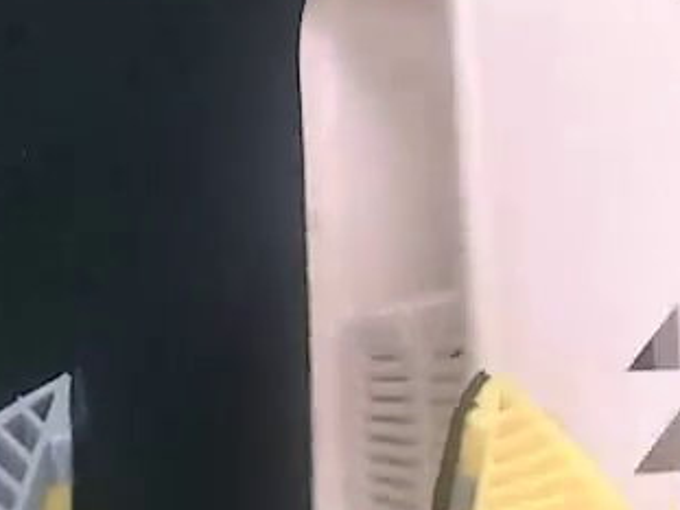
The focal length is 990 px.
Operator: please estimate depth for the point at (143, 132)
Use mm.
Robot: 196 mm
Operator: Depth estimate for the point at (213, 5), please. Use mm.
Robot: 203 mm
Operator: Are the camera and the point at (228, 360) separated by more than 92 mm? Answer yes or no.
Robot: yes
